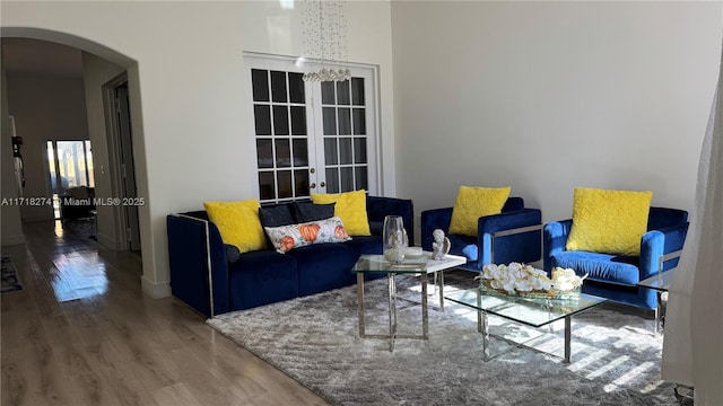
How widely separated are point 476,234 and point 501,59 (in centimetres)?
176

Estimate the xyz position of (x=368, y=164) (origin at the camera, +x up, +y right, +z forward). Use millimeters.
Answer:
(487, 92, 6301)

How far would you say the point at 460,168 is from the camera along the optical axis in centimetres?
549

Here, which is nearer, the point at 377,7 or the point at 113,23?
the point at 113,23

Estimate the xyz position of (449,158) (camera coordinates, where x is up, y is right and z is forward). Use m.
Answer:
(0.50, 0.97, 5.61)

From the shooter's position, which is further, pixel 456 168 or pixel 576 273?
pixel 456 168

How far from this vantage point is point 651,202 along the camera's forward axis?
393 centimetres

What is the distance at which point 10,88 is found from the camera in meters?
10.9

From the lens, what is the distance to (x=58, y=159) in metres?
11.5

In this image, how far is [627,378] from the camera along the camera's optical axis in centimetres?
261

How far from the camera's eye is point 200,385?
2756 millimetres

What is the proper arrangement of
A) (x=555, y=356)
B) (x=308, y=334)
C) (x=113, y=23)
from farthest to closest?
(x=113, y=23) > (x=308, y=334) > (x=555, y=356)

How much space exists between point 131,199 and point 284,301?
3.50m

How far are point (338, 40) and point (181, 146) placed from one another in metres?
2.20

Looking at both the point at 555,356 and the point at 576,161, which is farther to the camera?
the point at 576,161

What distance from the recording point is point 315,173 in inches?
228

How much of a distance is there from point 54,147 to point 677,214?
480 inches

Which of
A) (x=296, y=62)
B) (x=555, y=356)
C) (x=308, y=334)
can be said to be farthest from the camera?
(x=296, y=62)

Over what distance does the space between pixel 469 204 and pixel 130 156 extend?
4577 mm

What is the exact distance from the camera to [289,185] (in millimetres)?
5586

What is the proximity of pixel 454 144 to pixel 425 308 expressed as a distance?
2.71m

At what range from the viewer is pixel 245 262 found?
3973 millimetres

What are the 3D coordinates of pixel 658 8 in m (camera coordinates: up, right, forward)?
(1.47, 2.24, 3.80)
